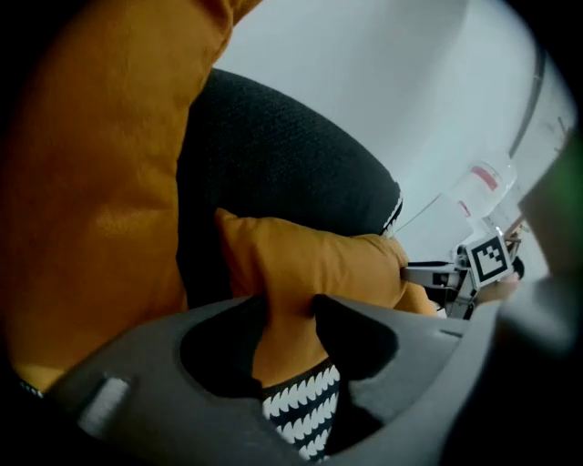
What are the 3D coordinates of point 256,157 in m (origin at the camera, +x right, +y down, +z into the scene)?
(-0.033, -0.069, 0.118)

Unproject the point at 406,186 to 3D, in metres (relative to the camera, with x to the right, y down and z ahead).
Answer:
(0.375, -0.146, 0.359)

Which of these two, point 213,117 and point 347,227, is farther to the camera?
point 347,227

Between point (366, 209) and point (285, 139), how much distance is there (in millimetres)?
196

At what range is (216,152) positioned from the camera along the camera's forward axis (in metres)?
0.101

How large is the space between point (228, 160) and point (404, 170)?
16.65 inches

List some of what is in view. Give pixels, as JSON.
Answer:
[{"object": "small orange cushion", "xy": [310, 258]}]

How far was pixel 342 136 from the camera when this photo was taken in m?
0.155

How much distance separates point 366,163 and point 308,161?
115 mm

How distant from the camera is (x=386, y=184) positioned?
0.236 metres

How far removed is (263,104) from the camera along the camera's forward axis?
98mm

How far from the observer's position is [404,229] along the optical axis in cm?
70.0

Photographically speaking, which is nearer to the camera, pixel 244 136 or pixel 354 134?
pixel 244 136

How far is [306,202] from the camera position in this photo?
0.170 m

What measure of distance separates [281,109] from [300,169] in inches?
2.56

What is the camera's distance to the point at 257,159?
4.69 inches

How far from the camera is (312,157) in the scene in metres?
0.144

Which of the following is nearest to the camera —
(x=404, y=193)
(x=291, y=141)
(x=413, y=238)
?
(x=291, y=141)
